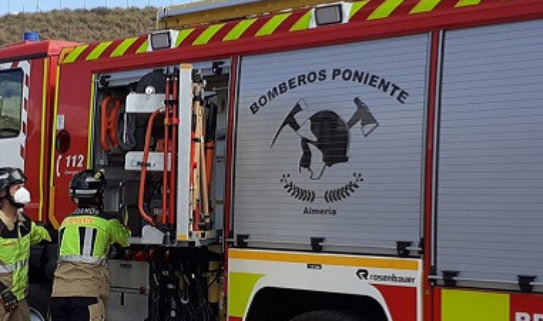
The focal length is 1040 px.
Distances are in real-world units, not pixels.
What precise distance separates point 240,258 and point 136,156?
3.62 ft

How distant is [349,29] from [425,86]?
69 centimetres

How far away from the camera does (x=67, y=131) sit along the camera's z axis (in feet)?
28.4

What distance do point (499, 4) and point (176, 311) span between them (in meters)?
3.46

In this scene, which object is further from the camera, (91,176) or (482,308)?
(91,176)

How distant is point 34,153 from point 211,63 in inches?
84.7

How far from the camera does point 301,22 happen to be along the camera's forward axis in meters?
7.17

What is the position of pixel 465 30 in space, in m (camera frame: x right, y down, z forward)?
(1.13, -0.77, 6.33)

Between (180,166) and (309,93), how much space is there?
1043 millimetres

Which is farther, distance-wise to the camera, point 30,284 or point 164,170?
point 30,284

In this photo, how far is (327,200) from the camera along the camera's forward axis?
685 cm

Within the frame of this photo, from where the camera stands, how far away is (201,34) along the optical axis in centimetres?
783

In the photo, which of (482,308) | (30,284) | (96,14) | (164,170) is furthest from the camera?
(96,14)

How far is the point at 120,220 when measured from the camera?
783 cm

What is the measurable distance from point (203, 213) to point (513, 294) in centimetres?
237

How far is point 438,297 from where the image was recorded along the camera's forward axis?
6257 millimetres

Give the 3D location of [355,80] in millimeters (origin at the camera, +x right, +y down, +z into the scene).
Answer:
(533, -515, 6810)

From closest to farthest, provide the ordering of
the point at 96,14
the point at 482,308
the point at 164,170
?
1. the point at 482,308
2. the point at 164,170
3. the point at 96,14

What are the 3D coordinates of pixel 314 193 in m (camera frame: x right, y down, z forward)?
(0.27, 0.21, 6.93)

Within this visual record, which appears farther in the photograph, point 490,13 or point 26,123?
point 26,123

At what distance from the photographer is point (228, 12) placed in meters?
8.43

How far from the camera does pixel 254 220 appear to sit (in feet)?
23.8

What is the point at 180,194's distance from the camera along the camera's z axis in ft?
23.9
